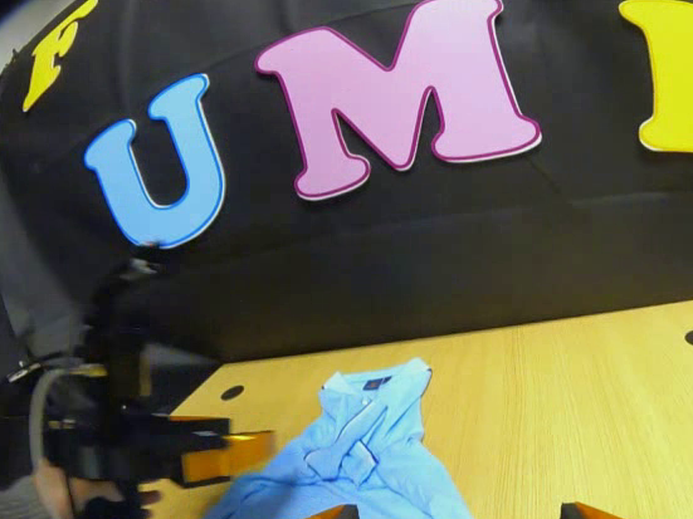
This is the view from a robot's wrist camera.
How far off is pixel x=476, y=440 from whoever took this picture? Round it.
Approx. 38 cm.
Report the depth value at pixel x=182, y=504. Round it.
Approx. 42 cm.
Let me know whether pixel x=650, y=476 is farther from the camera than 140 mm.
Yes.
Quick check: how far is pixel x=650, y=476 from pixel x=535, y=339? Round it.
Approx. 34 cm.
